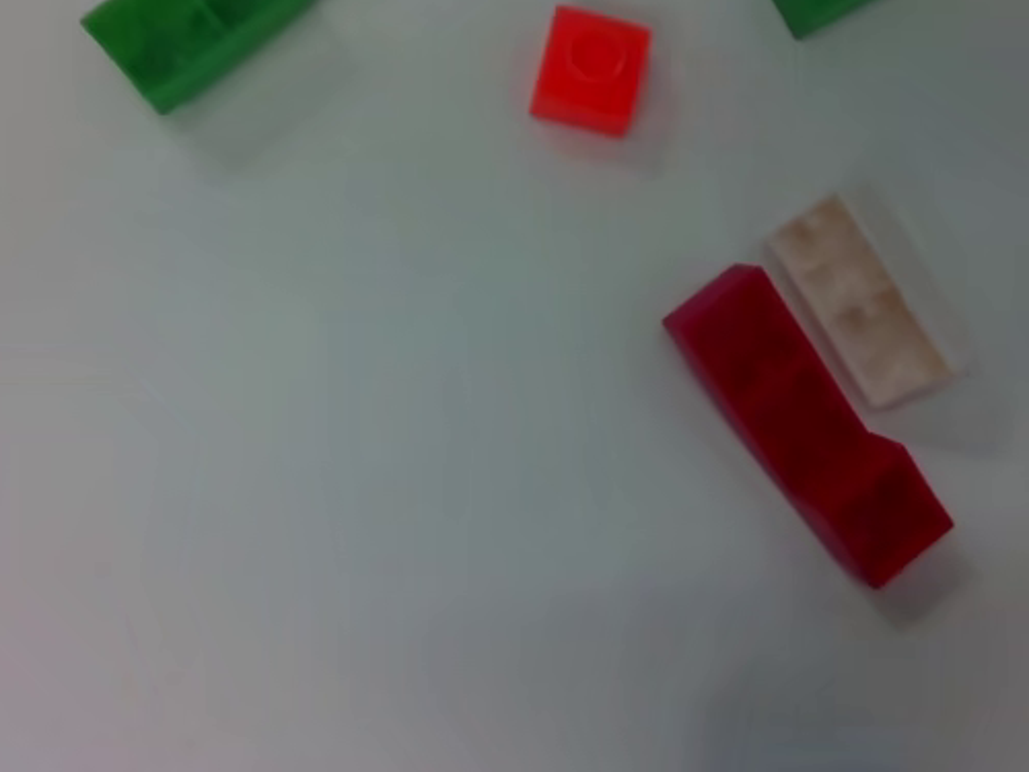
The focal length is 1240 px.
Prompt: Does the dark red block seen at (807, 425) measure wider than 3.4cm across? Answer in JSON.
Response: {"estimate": false}

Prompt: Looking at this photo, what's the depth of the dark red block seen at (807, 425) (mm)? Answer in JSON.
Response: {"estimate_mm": 189}

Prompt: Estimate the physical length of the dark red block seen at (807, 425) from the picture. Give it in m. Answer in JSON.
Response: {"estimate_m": 0.051}

